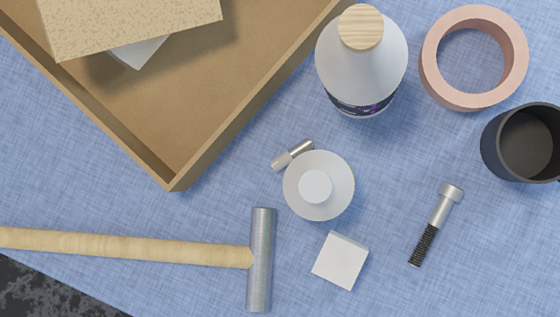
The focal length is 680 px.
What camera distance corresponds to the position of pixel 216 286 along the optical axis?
75.9cm

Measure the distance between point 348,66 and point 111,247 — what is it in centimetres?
37.2

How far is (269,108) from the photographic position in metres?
0.756

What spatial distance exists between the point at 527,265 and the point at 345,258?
7.63 inches

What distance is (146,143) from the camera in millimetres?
768

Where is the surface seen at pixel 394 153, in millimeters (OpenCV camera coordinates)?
(124, -6, 739)

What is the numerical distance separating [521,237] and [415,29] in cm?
24.7

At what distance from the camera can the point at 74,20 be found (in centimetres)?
62.6

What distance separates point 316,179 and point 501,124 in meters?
0.185

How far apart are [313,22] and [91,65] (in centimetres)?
27.0

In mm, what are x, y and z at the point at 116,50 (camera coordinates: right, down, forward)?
(-170, -113, 708)

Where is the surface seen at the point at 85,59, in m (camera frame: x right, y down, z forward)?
(-0.222, -0.113, 0.778)

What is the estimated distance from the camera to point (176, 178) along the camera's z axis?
0.690 metres

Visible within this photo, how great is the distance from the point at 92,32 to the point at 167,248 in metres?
0.246

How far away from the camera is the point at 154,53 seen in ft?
2.522

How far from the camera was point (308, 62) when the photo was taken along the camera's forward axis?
751 mm

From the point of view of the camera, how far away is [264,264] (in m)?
0.728

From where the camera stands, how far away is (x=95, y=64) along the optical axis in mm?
777
